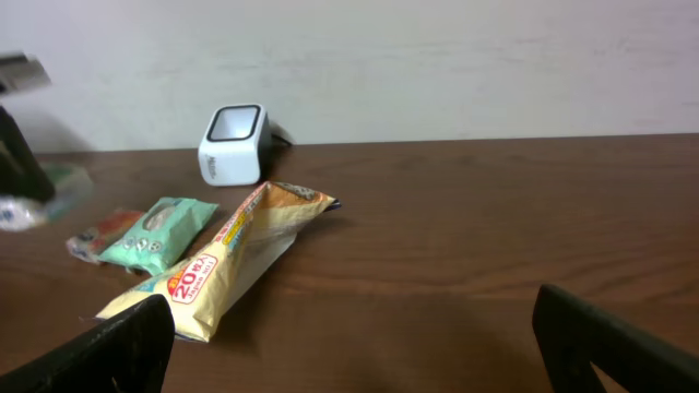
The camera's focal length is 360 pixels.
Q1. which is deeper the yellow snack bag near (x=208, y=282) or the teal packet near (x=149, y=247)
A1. teal packet

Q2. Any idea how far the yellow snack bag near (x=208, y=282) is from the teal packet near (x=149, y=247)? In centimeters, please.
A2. 15.0

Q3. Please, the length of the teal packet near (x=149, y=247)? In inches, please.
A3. 4.0

